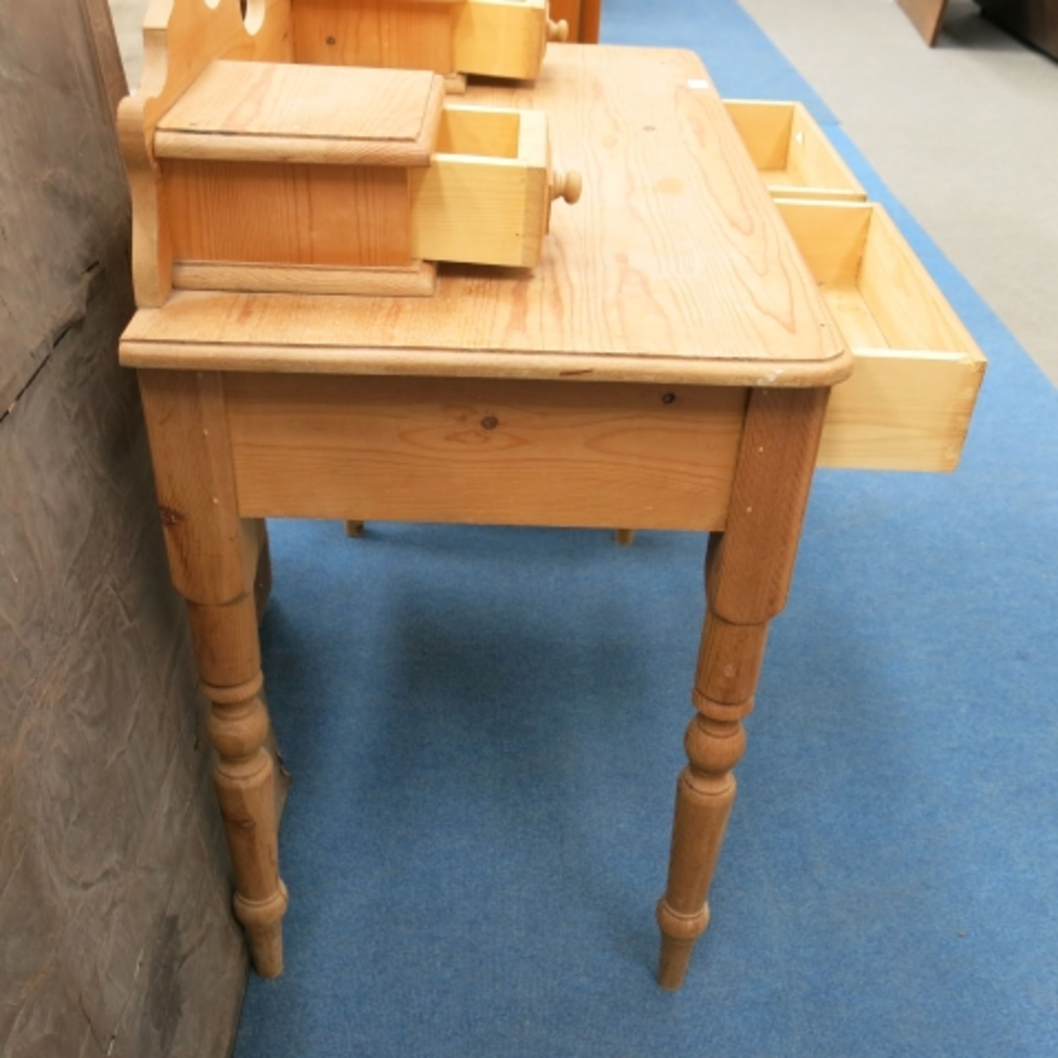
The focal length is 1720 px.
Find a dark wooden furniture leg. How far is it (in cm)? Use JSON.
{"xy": [738, 648], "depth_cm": 157.1}
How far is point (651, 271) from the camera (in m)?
1.487
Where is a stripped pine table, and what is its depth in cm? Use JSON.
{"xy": [559, 413], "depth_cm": 142.9}
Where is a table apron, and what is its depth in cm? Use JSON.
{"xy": [481, 449], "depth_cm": 145.1}
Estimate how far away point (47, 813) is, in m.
1.359
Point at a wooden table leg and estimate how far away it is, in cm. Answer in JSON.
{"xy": [220, 630], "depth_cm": 155.4}
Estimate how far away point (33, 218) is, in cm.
134.8
